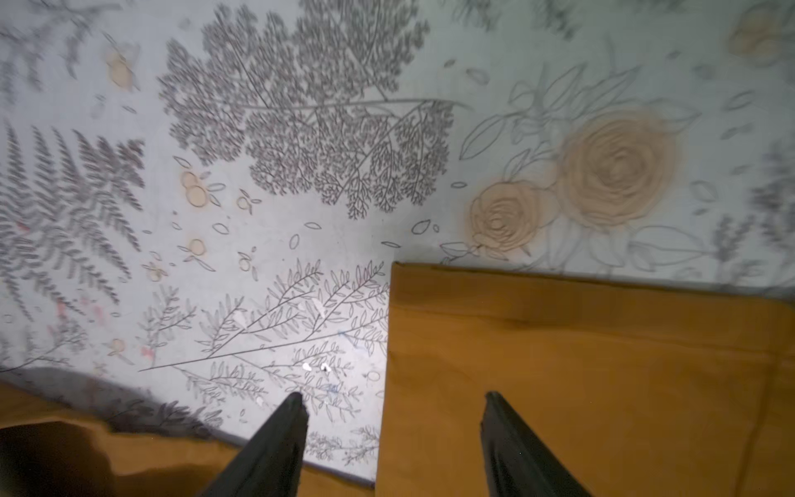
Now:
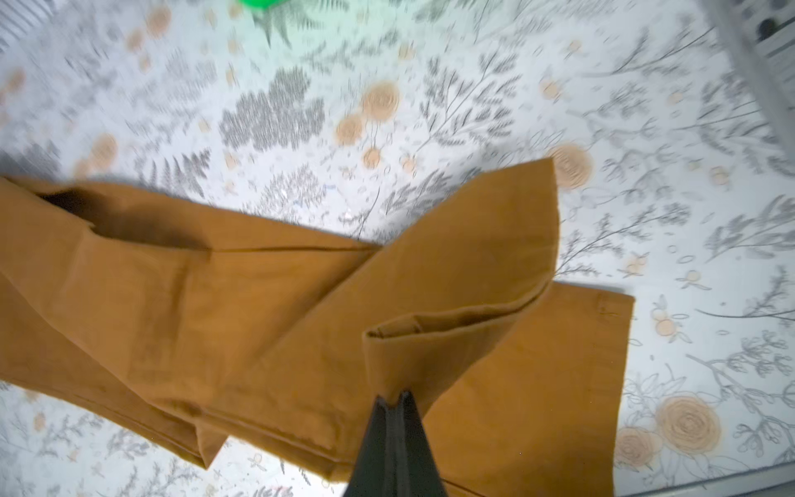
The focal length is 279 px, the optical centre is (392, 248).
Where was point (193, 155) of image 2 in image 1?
[101, 144]
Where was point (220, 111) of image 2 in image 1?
[161, 41]
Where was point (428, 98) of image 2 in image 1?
[757, 214]
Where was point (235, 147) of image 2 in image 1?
[204, 157]
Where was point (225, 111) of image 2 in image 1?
[174, 45]
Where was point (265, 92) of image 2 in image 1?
[286, 21]
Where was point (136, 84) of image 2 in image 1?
out of view
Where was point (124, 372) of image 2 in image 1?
out of view
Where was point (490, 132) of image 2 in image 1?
out of view
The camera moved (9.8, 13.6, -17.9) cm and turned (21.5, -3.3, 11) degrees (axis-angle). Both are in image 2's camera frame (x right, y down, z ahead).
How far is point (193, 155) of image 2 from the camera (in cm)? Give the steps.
Same point in image 1: (101, 144)
Lens distortion: small
Corrected for the turn = (101, 144) rotated by (-21.5, 3.3, -11) degrees = (136, 305)
Parallax in y = 305 - 155 = 150 px
Pixels from centre = 305 - 248 = 57 px
Depth = (focal length * move down - pixels from centre * move ahead) / parallax = (279 * 13.6 - 57 * (-17.9)) / 150 = (3794.4 - (-1020.3)) / 150 = 4814.7 / 150 = 32.1 cm
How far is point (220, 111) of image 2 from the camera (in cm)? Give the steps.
Same point in image 1: (161, 41)
Lens distortion: small, but non-square pixels can throw off triangulation
Estimated depth ≈ 32.6 cm
